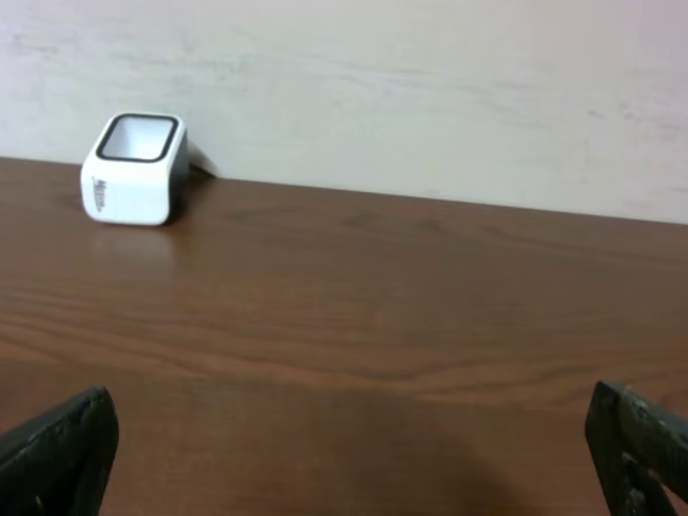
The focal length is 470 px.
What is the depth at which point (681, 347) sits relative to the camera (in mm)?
387

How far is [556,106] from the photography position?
1.756ft

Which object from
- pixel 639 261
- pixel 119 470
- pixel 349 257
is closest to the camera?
pixel 119 470

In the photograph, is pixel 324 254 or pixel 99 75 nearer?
pixel 324 254

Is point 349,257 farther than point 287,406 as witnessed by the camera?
Yes

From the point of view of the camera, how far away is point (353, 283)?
426 millimetres

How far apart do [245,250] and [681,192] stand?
538 millimetres

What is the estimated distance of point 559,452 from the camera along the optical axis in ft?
0.948

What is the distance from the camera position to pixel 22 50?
54.3 cm

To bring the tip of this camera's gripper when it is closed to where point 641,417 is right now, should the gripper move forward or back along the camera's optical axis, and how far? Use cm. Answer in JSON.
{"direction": "back", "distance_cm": 1.7}

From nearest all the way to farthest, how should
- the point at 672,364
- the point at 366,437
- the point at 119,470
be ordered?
the point at 119,470
the point at 366,437
the point at 672,364

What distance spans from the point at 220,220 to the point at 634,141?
493 mm

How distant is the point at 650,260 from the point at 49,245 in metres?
0.625

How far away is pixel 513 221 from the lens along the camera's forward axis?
1.857 ft

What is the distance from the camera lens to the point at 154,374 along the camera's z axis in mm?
315

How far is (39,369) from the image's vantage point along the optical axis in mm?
311

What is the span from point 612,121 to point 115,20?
0.583 meters

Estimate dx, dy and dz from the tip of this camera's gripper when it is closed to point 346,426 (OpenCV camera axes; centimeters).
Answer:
(0.1, 7.2, 19.8)

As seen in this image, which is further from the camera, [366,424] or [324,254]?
[324,254]

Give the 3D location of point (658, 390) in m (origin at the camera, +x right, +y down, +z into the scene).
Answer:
(0.233, 0.098, 0.342)

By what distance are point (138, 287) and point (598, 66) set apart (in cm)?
52.9

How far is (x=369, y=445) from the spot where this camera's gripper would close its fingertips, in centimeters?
20.5

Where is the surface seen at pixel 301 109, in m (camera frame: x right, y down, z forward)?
(-0.051, -0.177, 0.556)

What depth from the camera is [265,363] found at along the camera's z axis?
0.333 m

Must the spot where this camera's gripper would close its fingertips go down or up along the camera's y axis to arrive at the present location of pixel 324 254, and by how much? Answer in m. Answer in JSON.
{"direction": "up", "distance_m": 0.038}

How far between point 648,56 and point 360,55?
0.315 metres

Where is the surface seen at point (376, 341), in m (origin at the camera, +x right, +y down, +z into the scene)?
(0.025, 0.065, 0.362)
